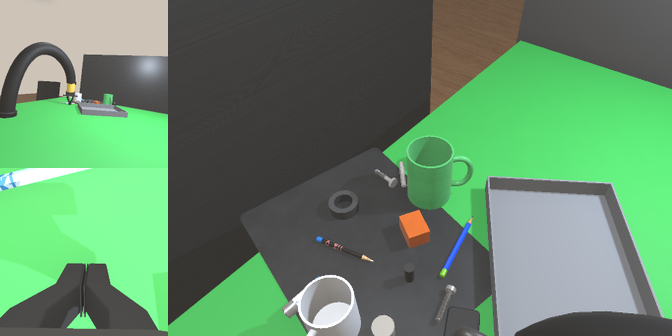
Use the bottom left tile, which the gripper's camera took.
The depth of the pencil at pixel column 57, row 168 is 15 centimetres.
From where the picture was taken, the spot at pixel column 159, row 247 is about 16 centimetres away.
From the spot at pixel column 165, row 230 to the pencil at pixel column 57, row 168 it is 7 centimetres.
The depth at the spot at pixel column 105, row 170 is 15 centimetres.
Between the spot at pixel column 145, row 172 and the spot at pixel column 159, row 247, the distance is 4 centimetres.
